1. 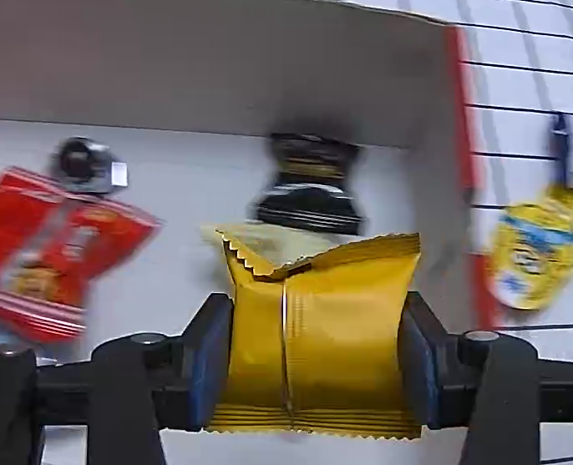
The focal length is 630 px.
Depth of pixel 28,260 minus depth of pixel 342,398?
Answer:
Approx. 13.7 cm
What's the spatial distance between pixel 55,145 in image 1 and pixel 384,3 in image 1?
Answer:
Approx. 25.4 cm
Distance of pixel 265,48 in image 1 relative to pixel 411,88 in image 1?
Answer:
Approx. 8.2 cm
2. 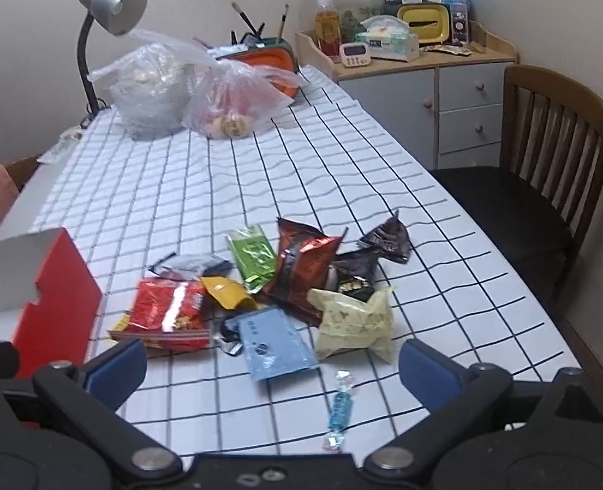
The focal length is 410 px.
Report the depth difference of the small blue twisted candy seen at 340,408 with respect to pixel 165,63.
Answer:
Approx. -49.3 cm
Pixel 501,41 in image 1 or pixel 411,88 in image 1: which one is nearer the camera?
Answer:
Pixel 411,88 in image 1
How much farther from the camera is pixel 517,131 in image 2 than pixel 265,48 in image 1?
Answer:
79.0 cm
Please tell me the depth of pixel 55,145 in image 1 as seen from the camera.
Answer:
Approx. 36.0 cm
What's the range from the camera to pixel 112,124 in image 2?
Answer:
Approx. 96.5 cm
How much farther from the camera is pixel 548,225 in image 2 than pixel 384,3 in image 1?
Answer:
49.1 cm
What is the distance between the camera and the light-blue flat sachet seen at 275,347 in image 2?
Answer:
Approx. 35.3 cm
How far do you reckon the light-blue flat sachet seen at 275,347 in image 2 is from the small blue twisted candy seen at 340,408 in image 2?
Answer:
Approx. 8.0 cm
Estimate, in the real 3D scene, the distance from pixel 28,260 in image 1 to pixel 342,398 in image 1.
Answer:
Approx. 19.2 cm
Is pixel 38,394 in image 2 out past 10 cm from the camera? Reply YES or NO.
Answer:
NO
